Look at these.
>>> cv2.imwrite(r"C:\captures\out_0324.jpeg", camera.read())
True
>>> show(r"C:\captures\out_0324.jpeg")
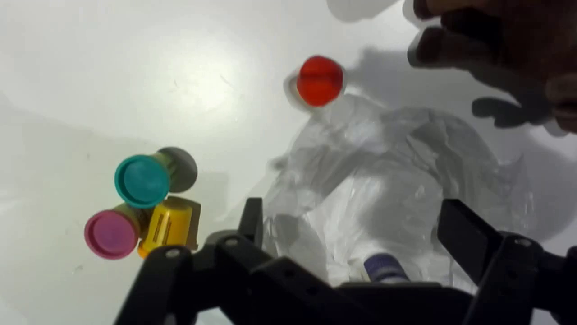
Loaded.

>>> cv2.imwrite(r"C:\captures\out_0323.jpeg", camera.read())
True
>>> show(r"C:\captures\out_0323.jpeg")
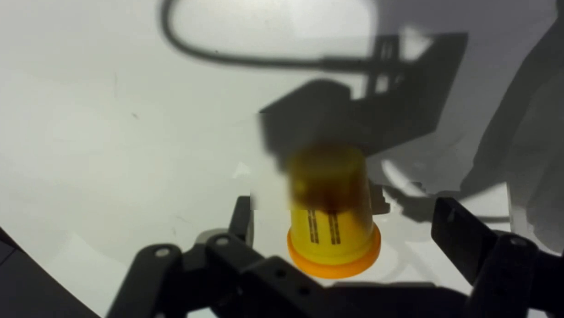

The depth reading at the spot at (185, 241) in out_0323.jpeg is 257 millimeters.
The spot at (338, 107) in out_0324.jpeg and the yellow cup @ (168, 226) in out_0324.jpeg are 210 millimeters apart.
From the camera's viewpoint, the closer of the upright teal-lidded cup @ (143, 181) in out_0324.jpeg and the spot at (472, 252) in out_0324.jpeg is the spot at (472, 252) in out_0324.jpeg.
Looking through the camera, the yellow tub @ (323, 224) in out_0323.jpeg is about 158 millimeters away.
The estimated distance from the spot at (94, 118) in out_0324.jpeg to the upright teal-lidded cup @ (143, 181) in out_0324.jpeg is 102 millimeters.
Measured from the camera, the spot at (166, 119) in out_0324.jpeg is 355 millimeters away.
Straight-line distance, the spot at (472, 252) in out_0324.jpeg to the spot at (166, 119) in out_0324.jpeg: 314 millimeters.
